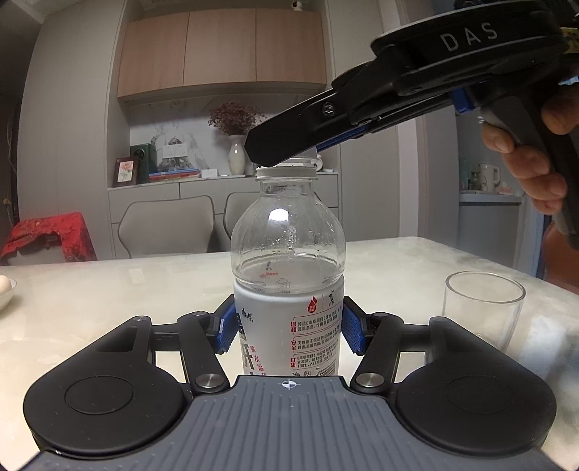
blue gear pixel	not visible
table position in the image	(109,290)
